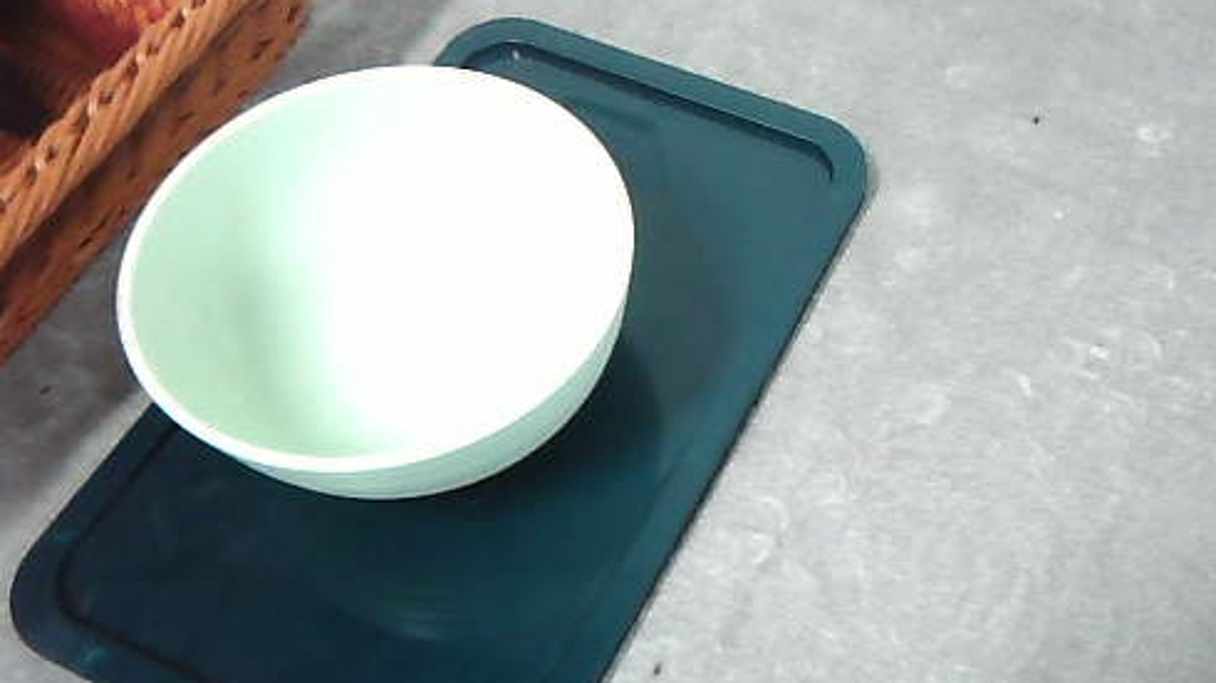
Find the depth of the tray. Approx. 13.6 inches.
For my lab report, what is the width of the bowl? Approx. 5.1 inches.
Find the real distance, not the image one, between the tray @ (684, 402) and the bowl @ (377, 283). Approx. 4.0 inches.
